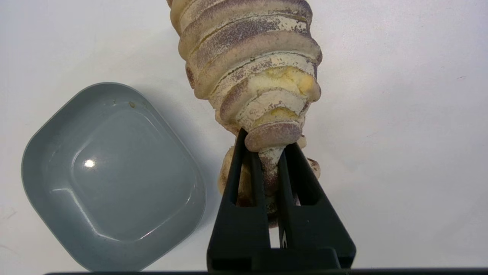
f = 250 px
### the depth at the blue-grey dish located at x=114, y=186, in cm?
Depth: 20.7 cm.

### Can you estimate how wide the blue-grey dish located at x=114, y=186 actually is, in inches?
Close to 5.0 in.

